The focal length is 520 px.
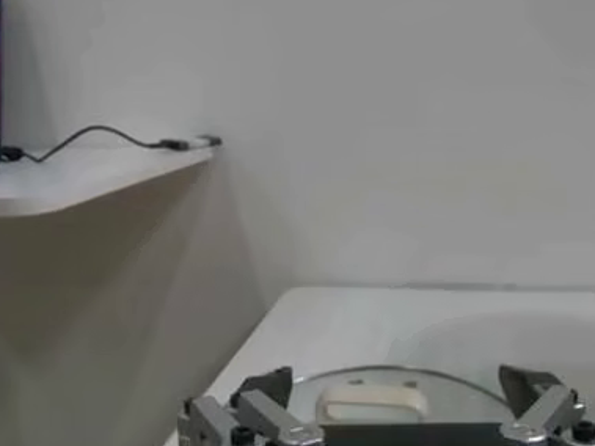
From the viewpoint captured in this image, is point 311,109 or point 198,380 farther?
point 198,380

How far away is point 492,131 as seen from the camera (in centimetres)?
65.5

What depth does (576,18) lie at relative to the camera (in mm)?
594

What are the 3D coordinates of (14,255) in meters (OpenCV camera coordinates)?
(-0.465, 0.056, 0.926)

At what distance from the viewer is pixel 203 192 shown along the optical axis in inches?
31.48

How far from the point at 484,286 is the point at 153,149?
0.489 metres

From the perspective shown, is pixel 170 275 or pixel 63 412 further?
pixel 63 412

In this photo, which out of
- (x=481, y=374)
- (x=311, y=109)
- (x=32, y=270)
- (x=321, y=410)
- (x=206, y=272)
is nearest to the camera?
(x=321, y=410)

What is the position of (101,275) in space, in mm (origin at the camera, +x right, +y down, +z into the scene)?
(-314, 87, 885)

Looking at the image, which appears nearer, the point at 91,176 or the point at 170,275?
the point at 91,176

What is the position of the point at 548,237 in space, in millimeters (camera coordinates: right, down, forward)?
(341, 19, 661)

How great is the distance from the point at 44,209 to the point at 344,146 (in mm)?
385

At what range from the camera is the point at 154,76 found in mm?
784

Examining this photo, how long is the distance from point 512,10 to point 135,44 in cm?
51.6

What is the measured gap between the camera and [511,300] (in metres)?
0.647

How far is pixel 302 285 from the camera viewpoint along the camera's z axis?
0.787 metres

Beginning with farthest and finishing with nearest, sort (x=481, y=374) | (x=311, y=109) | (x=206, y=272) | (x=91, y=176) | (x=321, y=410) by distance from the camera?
(x=206, y=272)
(x=311, y=109)
(x=91, y=176)
(x=481, y=374)
(x=321, y=410)

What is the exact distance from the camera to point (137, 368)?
2.981ft

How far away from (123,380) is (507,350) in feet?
2.199

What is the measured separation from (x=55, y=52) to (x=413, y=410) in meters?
0.743

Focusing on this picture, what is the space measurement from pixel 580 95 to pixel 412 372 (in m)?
0.407

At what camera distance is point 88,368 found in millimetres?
939

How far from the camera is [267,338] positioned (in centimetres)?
62.4
